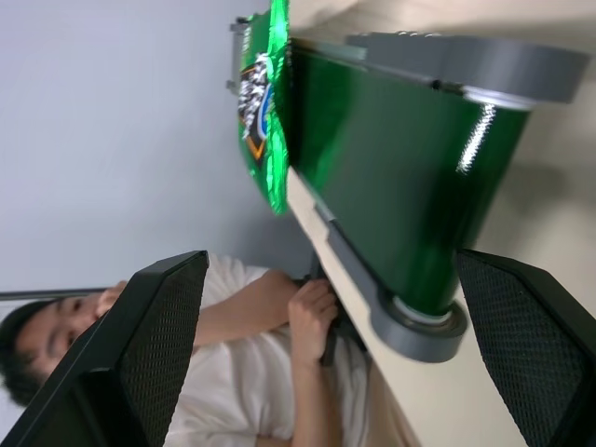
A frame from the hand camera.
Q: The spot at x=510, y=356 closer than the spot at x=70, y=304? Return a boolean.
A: true
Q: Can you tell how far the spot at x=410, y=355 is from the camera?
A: 5.3 inches
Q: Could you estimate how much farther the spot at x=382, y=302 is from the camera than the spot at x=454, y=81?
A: 1.4 inches
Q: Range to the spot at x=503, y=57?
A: 3.6 inches
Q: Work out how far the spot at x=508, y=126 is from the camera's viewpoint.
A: 4.0 inches
